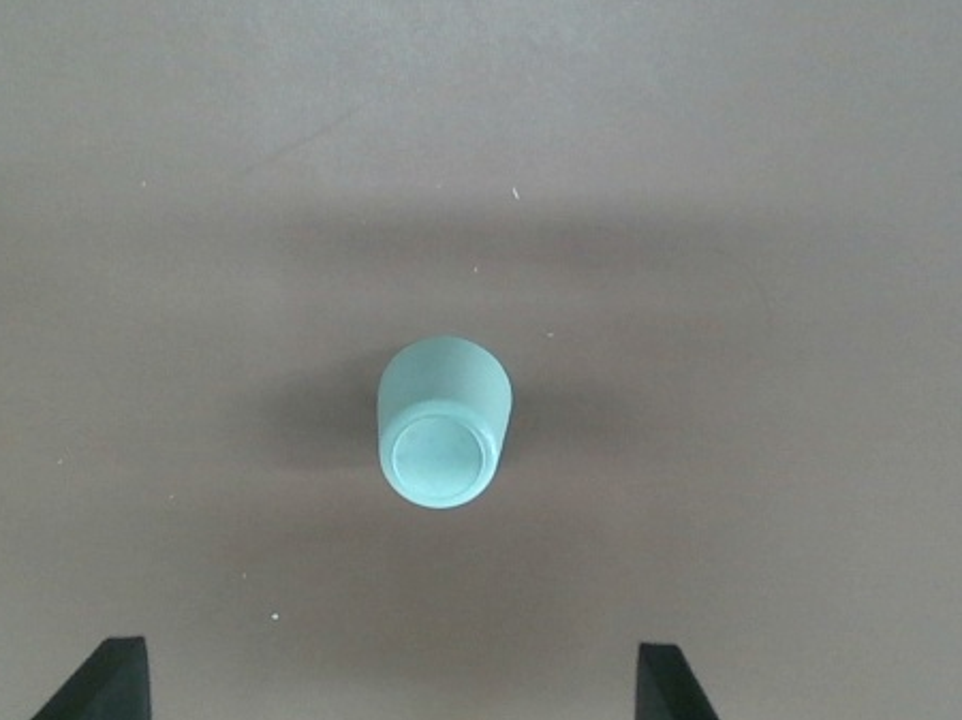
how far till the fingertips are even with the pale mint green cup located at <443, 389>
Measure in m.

Roughly 0.242m.

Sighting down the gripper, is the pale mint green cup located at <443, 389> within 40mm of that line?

Yes.

